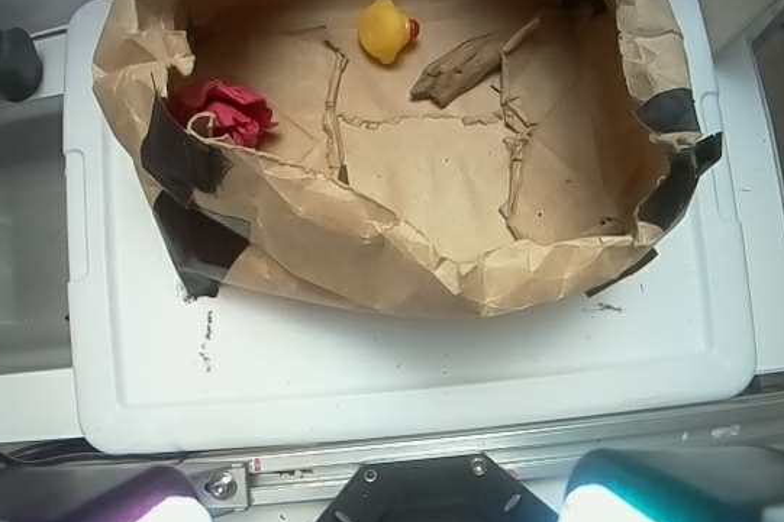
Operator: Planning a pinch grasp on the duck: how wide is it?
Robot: 3.4 cm
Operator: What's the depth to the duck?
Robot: 27.1 cm
